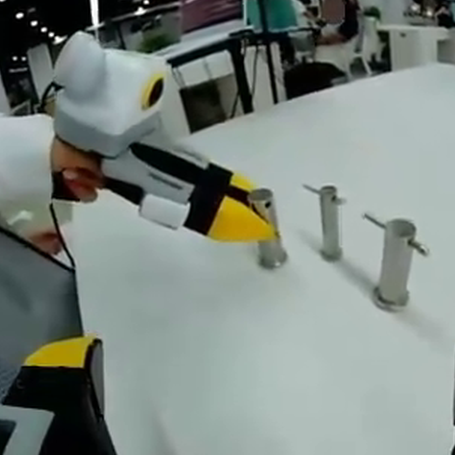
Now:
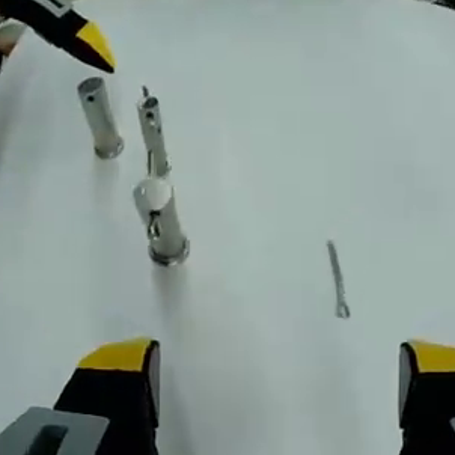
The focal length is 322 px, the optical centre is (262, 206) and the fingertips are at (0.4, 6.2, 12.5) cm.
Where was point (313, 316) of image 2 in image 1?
out of view
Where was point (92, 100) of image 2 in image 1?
[268, 206]
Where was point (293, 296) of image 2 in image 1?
out of view
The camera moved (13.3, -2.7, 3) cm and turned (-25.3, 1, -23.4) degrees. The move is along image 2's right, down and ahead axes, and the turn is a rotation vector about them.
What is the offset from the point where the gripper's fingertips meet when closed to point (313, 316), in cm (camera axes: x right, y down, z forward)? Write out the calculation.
In image 1: out of view, so can't triangulate
Depth ≈ 18.7 cm
Right of the camera ≈ 3.1 cm
Down from the camera ≈ 6.7 cm
Offset = (right, down, depth) − fingertips = (3.1, 6.7, 18.7) − (0.4, 6.2, 12.5) = (2.7, 0.5, 6.2) cm
Between the fingers? no
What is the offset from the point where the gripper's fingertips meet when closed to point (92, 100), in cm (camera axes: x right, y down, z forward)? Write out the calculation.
In image 1: (268, 206)
Lens distortion: too large to triangulate
Depth ≈ 18.4 cm
Right of the camera ≈ -11.3 cm
Down from the camera ≈ -7.0 cm
Offset = (right, down, depth) − fingertips = (-11.3, -7.0, 18.4) − (0.4, 6.2, 12.5) = (-11.7, -13.2, 5.9) cm
Between the fingers? no
